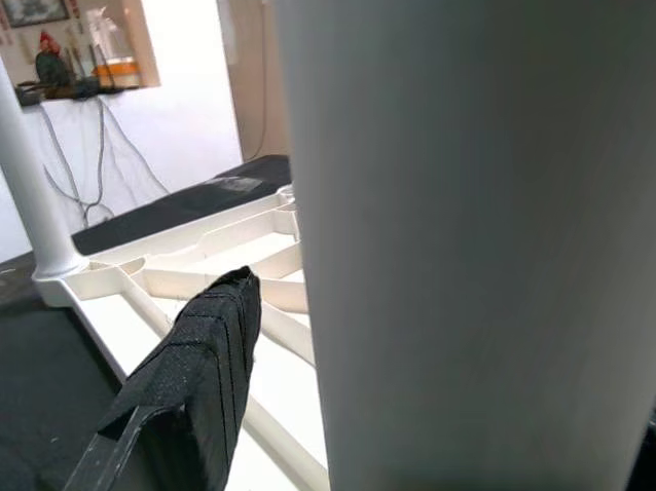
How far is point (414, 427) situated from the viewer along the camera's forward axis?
0.201 feet

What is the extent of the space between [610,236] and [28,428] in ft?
1.014

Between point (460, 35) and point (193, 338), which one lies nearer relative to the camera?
point (460, 35)

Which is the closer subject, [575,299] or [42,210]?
[575,299]

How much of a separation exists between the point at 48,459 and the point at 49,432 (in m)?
0.021

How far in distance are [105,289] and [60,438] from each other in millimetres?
160

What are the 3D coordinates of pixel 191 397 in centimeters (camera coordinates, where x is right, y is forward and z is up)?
(-2.0, 6.2, -2.3)

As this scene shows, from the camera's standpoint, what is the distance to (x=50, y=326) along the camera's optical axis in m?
0.348

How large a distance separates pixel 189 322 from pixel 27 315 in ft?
1.237

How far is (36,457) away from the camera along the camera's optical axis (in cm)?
22.8

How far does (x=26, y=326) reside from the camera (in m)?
0.351

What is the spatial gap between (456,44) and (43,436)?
298 millimetres

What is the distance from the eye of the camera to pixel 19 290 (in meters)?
0.410

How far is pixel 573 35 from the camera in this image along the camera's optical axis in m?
0.036

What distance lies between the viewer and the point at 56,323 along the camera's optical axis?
1.152ft

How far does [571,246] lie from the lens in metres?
0.046

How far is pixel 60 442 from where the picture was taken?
236 mm

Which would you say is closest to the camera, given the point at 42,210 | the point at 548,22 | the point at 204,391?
the point at 548,22

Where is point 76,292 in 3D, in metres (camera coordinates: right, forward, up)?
(-0.222, 0.366, -0.041)

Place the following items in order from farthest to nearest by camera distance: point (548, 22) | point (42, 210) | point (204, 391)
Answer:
point (42, 210)
point (204, 391)
point (548, 22)

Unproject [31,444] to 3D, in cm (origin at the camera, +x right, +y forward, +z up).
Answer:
(-16.8, 23.7, -11.2)

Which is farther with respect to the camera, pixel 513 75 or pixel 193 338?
pixel 193 338

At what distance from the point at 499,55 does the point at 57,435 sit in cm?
29.5
